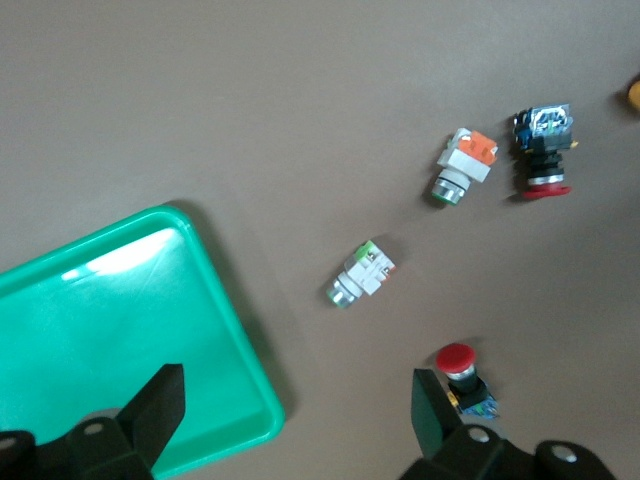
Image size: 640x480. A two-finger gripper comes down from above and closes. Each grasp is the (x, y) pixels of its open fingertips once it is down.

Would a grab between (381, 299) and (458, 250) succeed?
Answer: No

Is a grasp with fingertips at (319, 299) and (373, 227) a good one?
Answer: Yes

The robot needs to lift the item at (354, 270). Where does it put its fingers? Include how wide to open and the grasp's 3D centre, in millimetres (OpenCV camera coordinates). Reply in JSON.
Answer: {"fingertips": [[330, 305], [381, 235]], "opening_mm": 82, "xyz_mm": [31, 25, 366]}

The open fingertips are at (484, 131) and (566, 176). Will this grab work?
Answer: No

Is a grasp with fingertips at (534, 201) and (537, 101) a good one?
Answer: Yes

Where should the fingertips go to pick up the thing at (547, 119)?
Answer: [[527, 101], [546, 198]]

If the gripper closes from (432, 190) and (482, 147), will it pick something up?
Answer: No

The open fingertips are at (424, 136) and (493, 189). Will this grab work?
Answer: Yes

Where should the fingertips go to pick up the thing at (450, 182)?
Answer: [[429, 154], [484, 183]]

